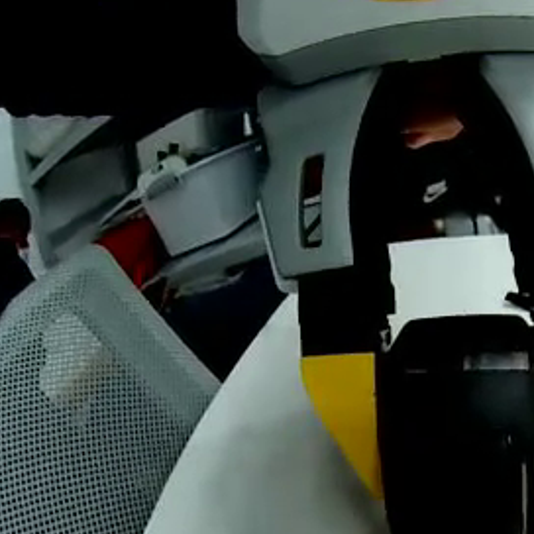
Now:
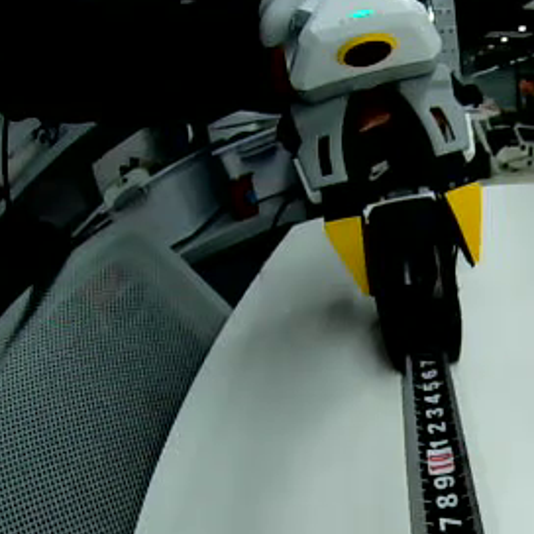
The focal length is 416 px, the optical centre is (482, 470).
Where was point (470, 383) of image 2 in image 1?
out of view
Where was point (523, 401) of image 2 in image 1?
out of view
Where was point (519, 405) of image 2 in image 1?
out of view
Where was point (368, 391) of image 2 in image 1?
out of view
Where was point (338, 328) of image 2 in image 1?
[344, 494]
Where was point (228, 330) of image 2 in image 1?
[203, 434]
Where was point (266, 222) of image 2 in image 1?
hidden
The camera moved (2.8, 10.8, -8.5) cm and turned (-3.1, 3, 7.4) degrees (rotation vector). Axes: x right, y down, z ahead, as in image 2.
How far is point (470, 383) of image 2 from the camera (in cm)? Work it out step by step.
In image 1: out of view, so can't triangulate
Depth ≈ 21.4 cm
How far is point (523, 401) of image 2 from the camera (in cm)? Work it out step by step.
In image 1: out of view, so can't triangulate
Depth ≈ 20.3 cm
